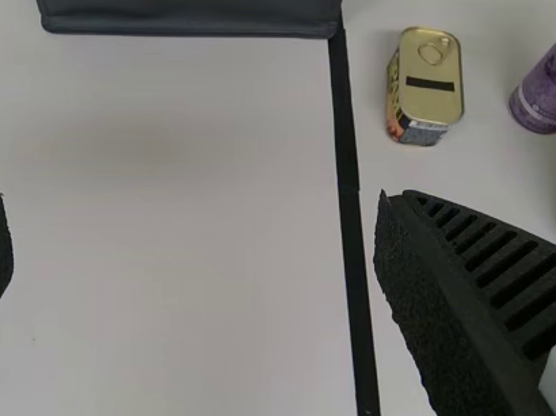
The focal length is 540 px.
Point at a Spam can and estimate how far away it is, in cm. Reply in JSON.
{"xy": [425, 71], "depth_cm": 47.0}
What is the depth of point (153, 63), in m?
0.52
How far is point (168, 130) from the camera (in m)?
0.49
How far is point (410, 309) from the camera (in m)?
0.10
